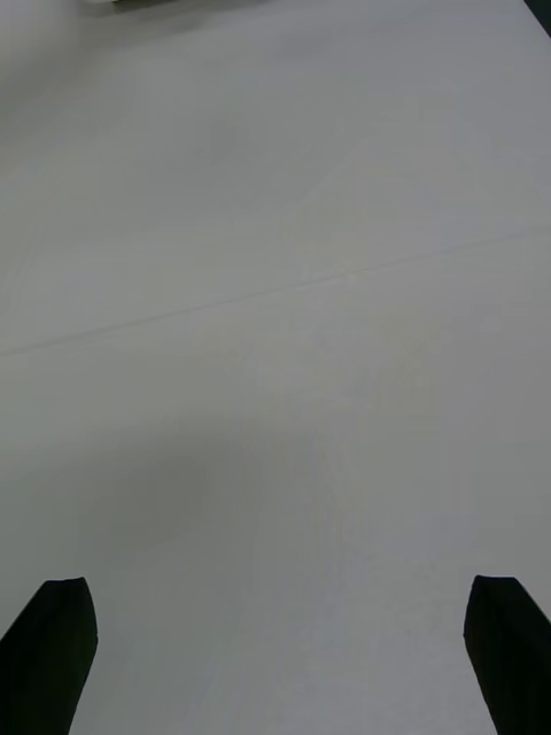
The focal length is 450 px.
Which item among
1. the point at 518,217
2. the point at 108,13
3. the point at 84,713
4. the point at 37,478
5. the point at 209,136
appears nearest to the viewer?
the point at 84,713

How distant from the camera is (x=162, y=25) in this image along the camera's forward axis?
1.880 ft

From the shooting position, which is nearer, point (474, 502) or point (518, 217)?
point (474, 502)

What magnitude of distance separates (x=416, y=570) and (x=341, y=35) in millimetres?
590

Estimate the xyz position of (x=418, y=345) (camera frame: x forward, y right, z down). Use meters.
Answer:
(0.380, 0.125, -0.020)

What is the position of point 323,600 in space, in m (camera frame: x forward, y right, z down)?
(0.313, 0.037, 0.161)

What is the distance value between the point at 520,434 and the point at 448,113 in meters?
0.35

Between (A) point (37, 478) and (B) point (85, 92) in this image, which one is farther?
(B) point (85, 92)

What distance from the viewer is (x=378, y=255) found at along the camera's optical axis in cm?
41.6

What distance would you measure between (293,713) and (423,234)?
395 millimetres

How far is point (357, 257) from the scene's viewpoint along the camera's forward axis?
41.7cm

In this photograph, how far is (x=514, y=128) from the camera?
462 mm

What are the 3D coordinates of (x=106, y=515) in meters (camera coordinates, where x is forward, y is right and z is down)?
(0.347, -0.126, 0.113)

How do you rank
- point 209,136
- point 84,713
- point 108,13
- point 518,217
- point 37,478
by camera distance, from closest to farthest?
point 84,713 → point 37,478 → point 518,217 → point 209,136 → point 108,13

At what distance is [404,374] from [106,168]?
382 millimetres

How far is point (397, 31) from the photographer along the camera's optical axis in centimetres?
53.4

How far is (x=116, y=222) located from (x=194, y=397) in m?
0.21

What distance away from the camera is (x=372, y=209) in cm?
43.7

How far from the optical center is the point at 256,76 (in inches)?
20.58

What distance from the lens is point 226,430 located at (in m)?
0.36

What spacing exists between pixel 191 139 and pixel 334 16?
25.7 centimetres

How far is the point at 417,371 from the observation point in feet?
1.22
